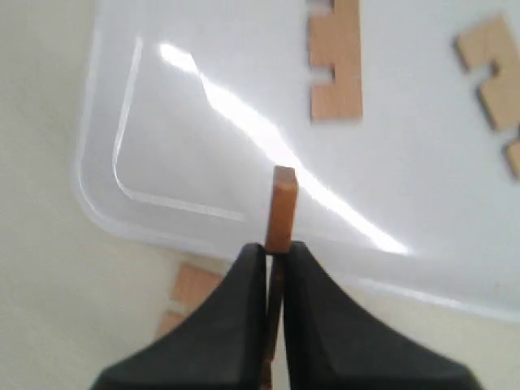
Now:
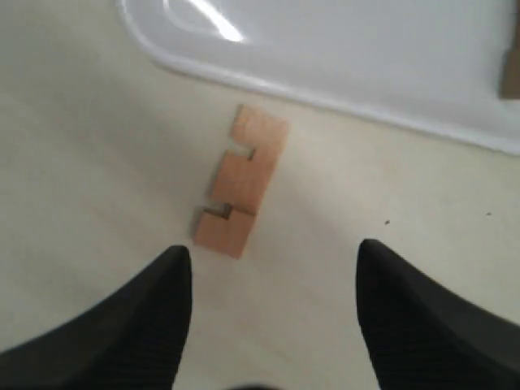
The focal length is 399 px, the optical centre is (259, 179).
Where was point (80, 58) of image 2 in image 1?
[36, 220]
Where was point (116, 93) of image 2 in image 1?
[66, 249]
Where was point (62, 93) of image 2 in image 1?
[19, 251]
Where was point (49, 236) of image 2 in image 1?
out of view
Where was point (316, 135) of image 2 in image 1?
hidden
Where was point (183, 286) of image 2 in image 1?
on the gripper
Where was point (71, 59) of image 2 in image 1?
[29, 222]
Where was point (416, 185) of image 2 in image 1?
hidden
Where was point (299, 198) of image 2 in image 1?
hidden
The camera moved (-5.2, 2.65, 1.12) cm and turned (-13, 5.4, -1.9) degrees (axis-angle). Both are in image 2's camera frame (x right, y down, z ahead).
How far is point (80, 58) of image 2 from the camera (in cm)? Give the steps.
In image 1: (36, 220)
Lens distortion: small
With the camera's turn undone = (36, 220) rotated by (13, -5.4, 1.9) degrees = (-17, 120)
Disparity in x = -17 − 80 = -97 px
Pixels from centre = -17 − 259 = -276 px
Depth = (focal length × move right − pixels from centre × move ahead) / disparity = (399 × (-5.2) − (-276) × 1.12) / (-97) = (-2074.8 − (-309.12)) / (-97) = -1765.68 / (-97) = 18.2 cm
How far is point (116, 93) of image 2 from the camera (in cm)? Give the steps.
In image 1: (66, 249)
Lens distortion: small
With the camera's turn undone = (66, 249) rotated by (13, -5.4, 1.9) degrees = (19, 152)
Disparity in x = 19 − 116 = -97 px
Pixels from centre = 19 − 259 = -240 px
Depth = (focal length × move right − pixels from centre × move ahead) / disparity = (399 × (-5.2) − (-240) × 1.12) / (-97) = (-2074.8 − (-268.8)) / (-97) = -1806 / (-97) = 18.6 cm
